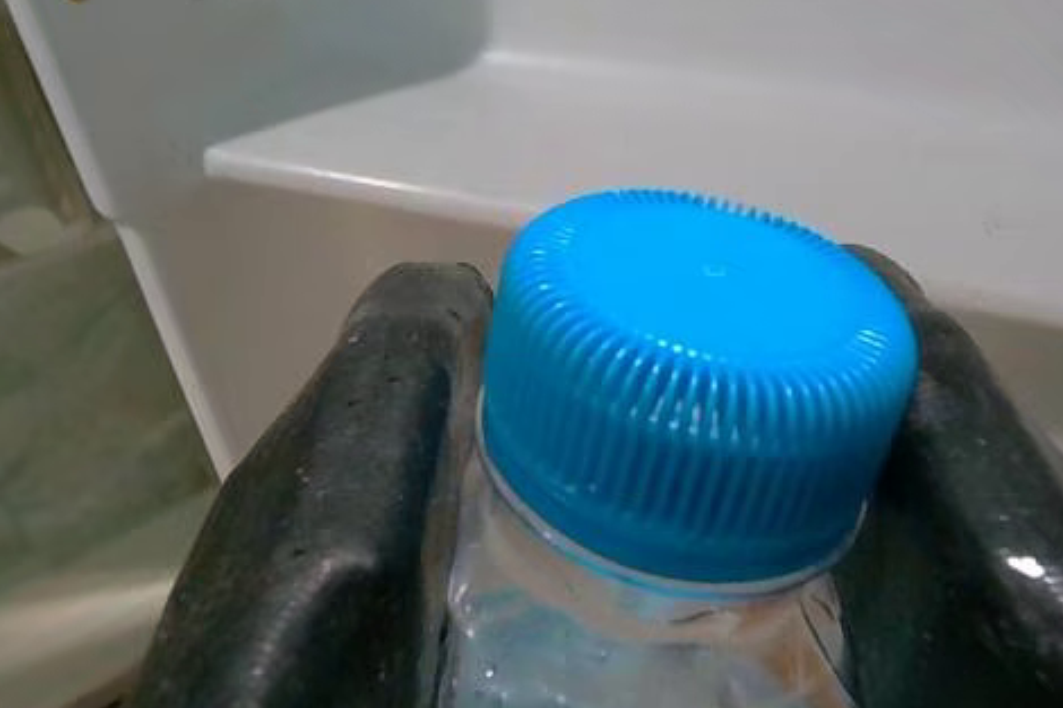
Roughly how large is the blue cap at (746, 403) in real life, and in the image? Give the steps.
Physical span ≈ 3.0 cm
Opposite edges: (489, 337), (890, 441)
Apparent span = √((890 − 489)² + (441 − 337)²) = 414 px
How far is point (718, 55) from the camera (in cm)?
23.4
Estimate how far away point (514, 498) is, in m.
0.07
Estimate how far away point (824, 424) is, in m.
0.06
